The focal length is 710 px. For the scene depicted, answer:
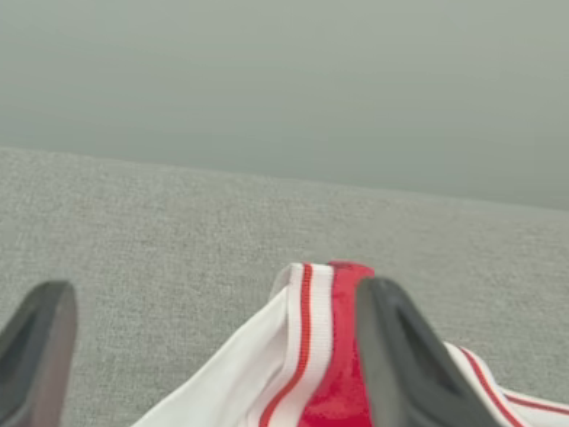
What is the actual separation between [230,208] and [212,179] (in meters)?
0.036

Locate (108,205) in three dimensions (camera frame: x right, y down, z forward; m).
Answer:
(-0.089, -0.004, 0.351)

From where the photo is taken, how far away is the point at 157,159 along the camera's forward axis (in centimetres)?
65.9

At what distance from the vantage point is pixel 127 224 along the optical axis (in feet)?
1.110

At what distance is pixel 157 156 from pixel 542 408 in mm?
454

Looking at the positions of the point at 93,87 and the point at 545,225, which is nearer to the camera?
the point at 545,225

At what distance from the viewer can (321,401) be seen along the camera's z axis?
232 millimetres

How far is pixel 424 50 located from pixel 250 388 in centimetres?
44.7

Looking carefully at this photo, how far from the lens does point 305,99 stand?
630 mm

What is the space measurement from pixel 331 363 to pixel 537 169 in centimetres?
50.2

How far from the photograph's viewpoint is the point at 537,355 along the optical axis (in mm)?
309

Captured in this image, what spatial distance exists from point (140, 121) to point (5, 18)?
144 mm

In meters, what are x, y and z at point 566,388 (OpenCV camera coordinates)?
(0.112, 0.070, 0.296)

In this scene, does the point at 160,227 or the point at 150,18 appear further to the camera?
the point at 150,18

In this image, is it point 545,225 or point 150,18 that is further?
point 150,18

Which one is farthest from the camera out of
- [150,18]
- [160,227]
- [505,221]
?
[150,18]

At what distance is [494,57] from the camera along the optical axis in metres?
0.614

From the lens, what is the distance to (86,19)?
58.2 centimetres

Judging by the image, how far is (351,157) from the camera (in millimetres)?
664

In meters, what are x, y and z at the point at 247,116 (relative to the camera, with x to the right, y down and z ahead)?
(-0.034, -0.086, 0.639)

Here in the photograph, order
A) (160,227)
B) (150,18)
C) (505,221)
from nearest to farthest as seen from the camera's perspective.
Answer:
1. (160,227)
2. (505,221)
3. (150,18)

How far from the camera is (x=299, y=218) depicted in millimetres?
374

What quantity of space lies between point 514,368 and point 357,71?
0.367 meters
